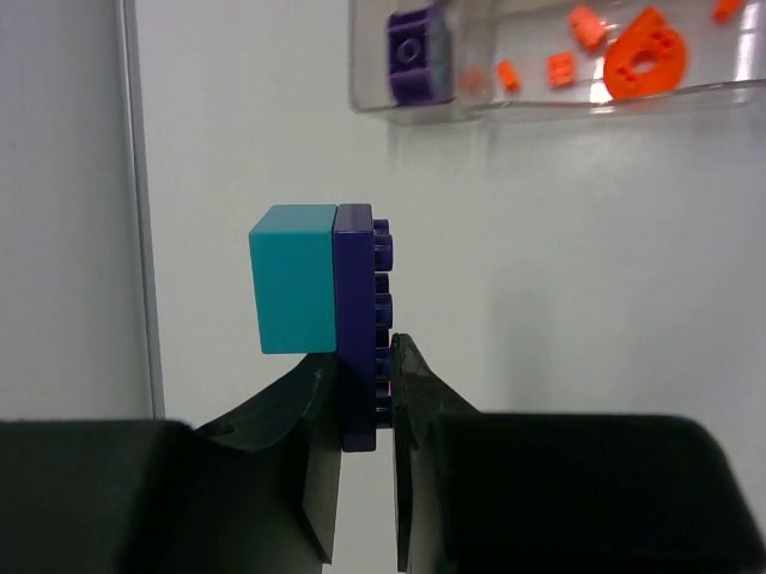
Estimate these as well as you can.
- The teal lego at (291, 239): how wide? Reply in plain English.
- Around 1.9 centimeters across.
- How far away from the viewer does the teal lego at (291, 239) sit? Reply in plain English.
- Roughly 11.1 centimeters.
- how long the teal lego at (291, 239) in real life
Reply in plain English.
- Around 4.1 centimeters long.
